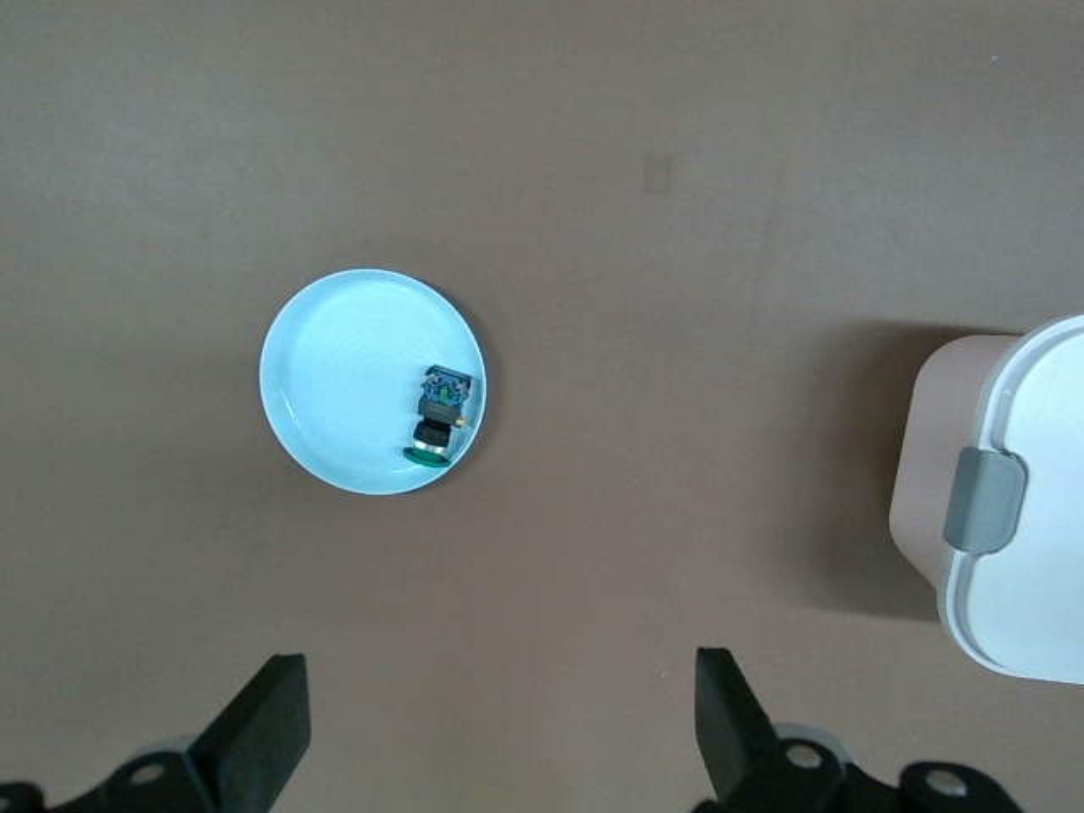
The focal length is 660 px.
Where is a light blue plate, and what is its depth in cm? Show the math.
Position in the image: (331, 388)
Opposite edges: (259, 382), (486, 382)
Size in pixels = 486 - 259 = 227 px
Real size ≈ 18.3 cm
Distance = focal length * real size / size in pixels = 660 * 18.3 / 227 = 53.2 cm
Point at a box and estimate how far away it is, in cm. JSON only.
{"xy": [1017, 508], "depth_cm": 39.1}
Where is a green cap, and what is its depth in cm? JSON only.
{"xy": [441, 414], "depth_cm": 51.5}
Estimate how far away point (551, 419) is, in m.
0.545
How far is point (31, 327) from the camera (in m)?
0.543
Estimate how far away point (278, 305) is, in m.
0.533
